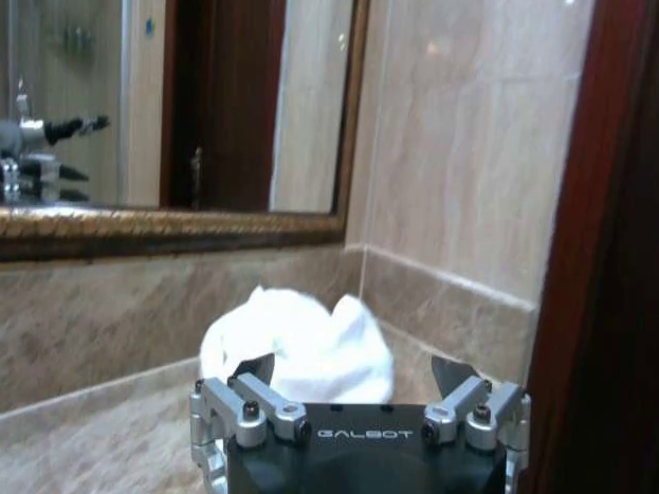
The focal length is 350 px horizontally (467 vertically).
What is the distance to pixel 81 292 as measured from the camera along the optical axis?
42.5 cm

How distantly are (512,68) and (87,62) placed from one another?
1739 mm

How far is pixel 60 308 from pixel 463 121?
67.2cm

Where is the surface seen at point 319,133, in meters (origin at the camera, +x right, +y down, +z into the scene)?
(-0.025, -0.219, 0.899)

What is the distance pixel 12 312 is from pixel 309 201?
0.62m

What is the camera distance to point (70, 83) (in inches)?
56.70

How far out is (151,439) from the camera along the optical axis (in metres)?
0.39

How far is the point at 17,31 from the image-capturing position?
39.27 inches

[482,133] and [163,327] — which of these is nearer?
[163,327]

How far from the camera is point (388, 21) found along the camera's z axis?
77.7 centimetres

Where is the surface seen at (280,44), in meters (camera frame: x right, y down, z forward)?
(-0.141, -0.438, 1.006)

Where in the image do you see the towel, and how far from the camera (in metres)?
[301,342], 0.479 metres

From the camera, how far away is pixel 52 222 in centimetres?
38.9

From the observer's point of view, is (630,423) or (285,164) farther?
(285,164)

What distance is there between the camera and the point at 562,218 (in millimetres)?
536

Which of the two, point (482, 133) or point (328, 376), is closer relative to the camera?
point (328, 376)

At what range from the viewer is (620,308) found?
572 millimetres

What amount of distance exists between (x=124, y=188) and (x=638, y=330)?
6.629 feet
